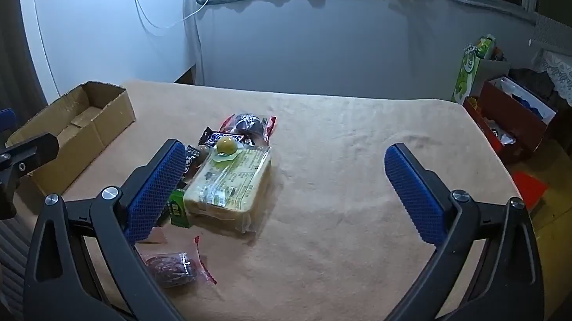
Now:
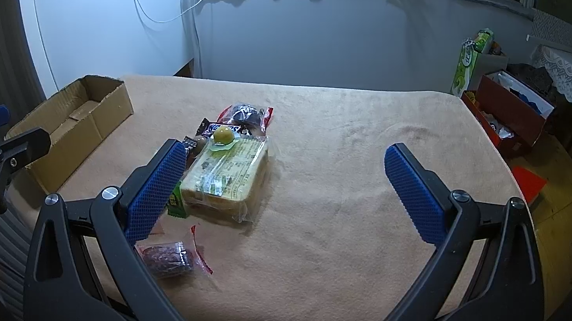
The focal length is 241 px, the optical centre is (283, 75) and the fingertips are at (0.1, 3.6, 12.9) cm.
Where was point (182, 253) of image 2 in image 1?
[186, 263]
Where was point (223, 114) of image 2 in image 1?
[226, 123]
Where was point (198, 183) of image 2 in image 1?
[201, 194]
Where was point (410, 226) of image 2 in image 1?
[412, 234]
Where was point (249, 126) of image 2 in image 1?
[252, 135]
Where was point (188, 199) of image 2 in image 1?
[191, 209]
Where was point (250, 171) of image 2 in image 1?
[254, 183]
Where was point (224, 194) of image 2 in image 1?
[227, 205]
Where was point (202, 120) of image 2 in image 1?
[205, 130]
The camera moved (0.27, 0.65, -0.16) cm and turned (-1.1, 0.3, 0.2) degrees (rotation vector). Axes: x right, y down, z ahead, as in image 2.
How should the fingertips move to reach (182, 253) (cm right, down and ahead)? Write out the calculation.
Same point in image 1: (186, 263)
Lens distortion: too large to triangulate
Estimated depth ≈ 16.5 cm
Right of the camera ≈ -9.5 cm
Down from the camera ≈ 16.6 cm
From the fingertips = (right, down, depth) − fingertips = (-9.5, 16.6, 16.5) − (0.1, 3.6, 12.9) = (-9.6, 13.0, 3.6) cm
Between the fingers? no
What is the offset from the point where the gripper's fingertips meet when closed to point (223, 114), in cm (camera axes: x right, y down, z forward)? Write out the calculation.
Same point in image 1: (226, 123)
Lens distortion: small
Without the rotation = (226, 123) rotated by (1.1, -0.3, -0.2) degrees = (225, 118)
Disparity in y = 118 − 114 = 4 px, too small to triangulate
Estimated depth ≈ 37.5 cm
Right of the camera ≈ -9.6 cm
Down from the camera ≈ 6.2 cm
From the fingertips = (right, down, depth) − fingertips = (-9.6, 6.2, 37.5) − (0.1, 3.6, 12.9) = (-9.7, 2.6, 24.6) cm
Between the fingers? no
